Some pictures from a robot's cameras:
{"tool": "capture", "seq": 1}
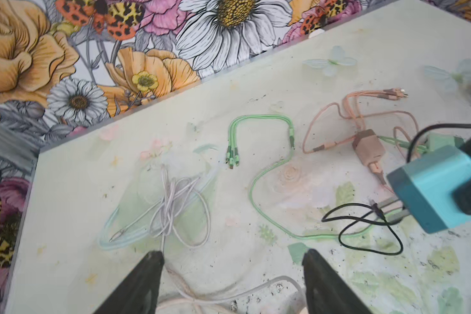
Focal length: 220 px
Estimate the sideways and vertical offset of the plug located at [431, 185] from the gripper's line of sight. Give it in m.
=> 0.131 meters to the right, 0.001 meters up
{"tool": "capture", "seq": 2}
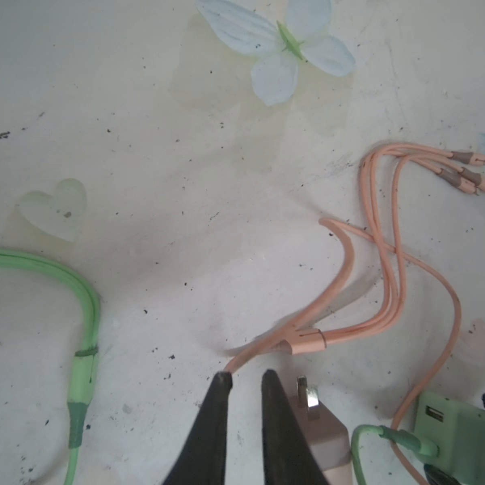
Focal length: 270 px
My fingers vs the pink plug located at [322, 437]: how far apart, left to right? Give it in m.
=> 0.038 meters to the right
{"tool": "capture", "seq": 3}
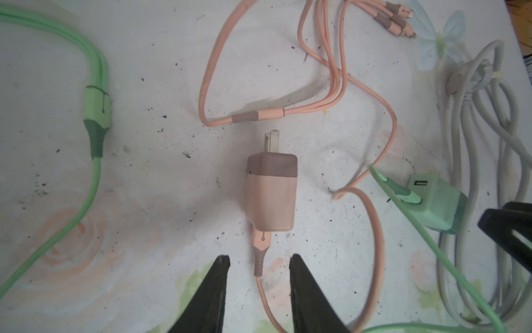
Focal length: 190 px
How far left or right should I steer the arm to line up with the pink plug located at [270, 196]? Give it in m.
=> 0.008 meters to the right
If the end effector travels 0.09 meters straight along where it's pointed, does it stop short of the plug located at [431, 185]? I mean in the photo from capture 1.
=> nope
